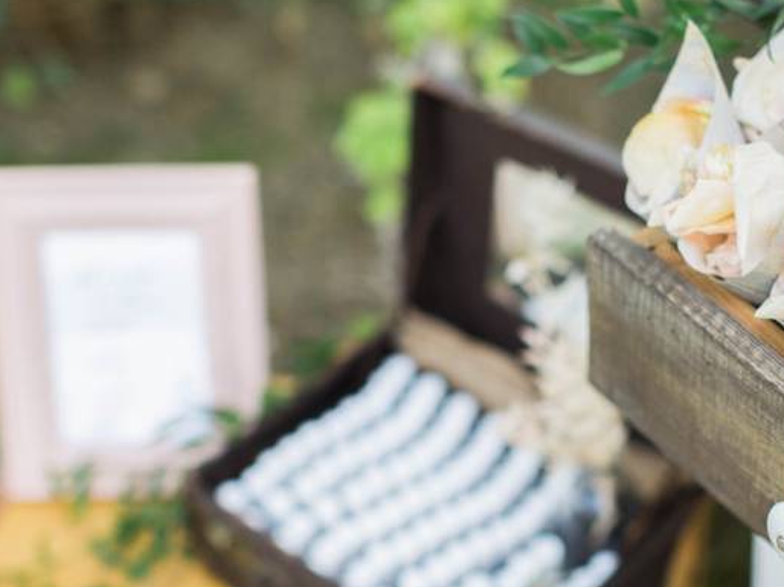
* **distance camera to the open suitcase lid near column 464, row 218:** 1.58 m
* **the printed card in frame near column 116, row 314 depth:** 1.68 m
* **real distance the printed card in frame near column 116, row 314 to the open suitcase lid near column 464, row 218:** 0.28 m
